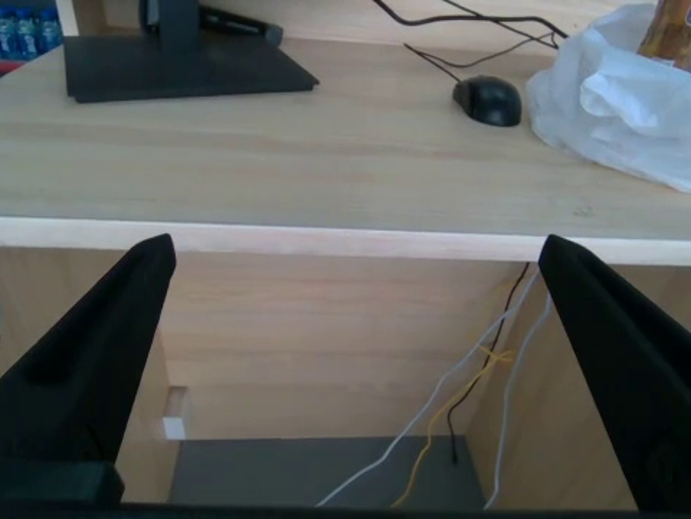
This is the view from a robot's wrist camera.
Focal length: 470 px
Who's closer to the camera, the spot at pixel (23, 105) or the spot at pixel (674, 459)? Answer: the spot at pixel (674, 459)
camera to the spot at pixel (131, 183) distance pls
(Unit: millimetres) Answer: approx. 300 mm
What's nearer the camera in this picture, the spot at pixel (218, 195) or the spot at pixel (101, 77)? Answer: the spot at pixel (218, 195)
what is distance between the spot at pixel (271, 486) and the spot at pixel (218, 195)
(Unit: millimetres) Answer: approx. 957 mm
